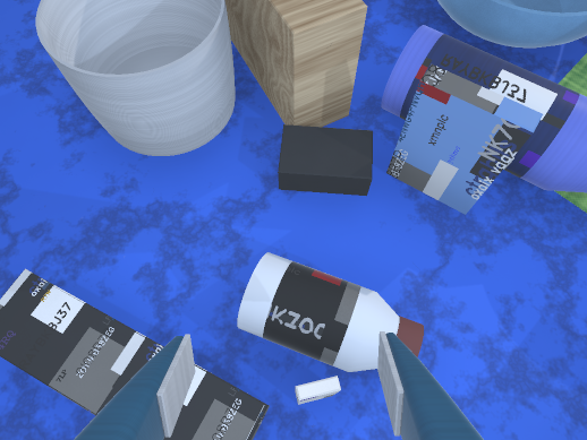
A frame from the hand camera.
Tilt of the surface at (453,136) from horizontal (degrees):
90
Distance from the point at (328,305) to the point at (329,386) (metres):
0.039
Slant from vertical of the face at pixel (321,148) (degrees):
90
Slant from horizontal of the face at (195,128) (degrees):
85
